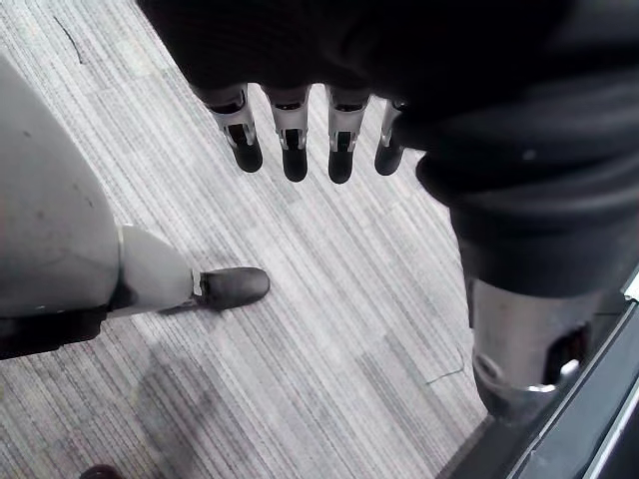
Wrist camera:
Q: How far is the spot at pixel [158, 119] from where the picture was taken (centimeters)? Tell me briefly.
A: The distance from the camera to the spot at pixel [158, 119] is 55.0 cm.
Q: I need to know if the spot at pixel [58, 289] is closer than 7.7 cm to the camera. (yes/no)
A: no
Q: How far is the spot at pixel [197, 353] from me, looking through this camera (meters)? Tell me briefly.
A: The depth of the spot at pixel [197, 353] is 0.494 m.
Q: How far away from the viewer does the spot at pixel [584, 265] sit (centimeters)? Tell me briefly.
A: The depth of the spot at pixel [584, 265] is 6.4 cm.
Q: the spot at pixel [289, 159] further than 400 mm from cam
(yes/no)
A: no
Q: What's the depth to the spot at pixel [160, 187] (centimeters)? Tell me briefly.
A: From the lens, the spot at pixel [160, 187] is about 52.7 cm away.
